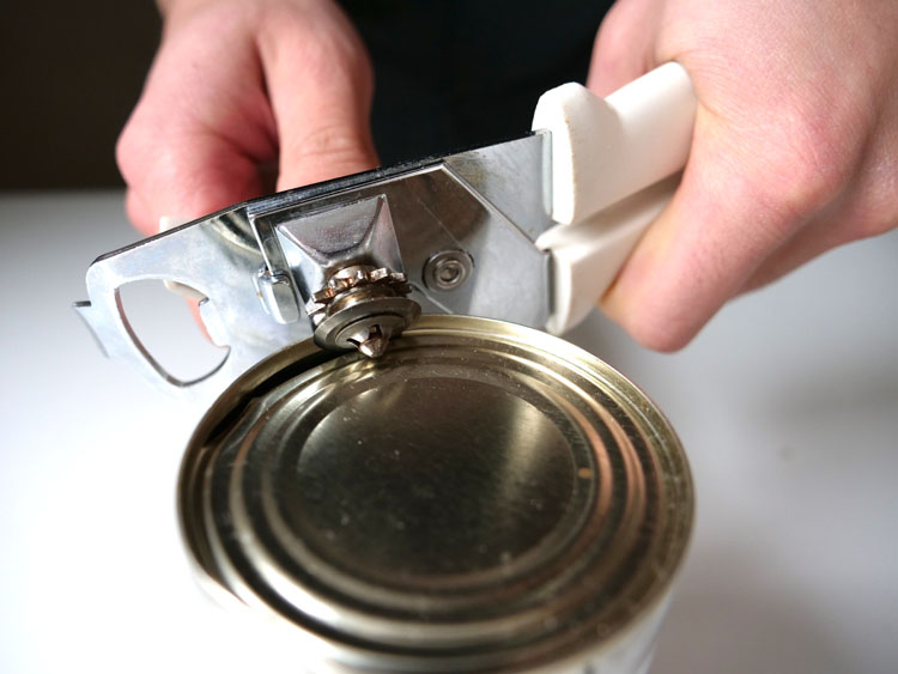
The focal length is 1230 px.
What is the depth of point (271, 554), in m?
0.16
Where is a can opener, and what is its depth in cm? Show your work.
Position in the image: (419, 240)
Endpoints: (93, 331), (687, 153)
Size in pixels = √((687 - 93)² + (331 - 153)²) = 620 px
Actual size ≈ 9.8 cm
Distance from the camera = focal length · actual size / size in pixels = 1230 · 9.8 / 620 = 19.4 cm
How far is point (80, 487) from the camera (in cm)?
25.0
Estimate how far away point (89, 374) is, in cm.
28.0
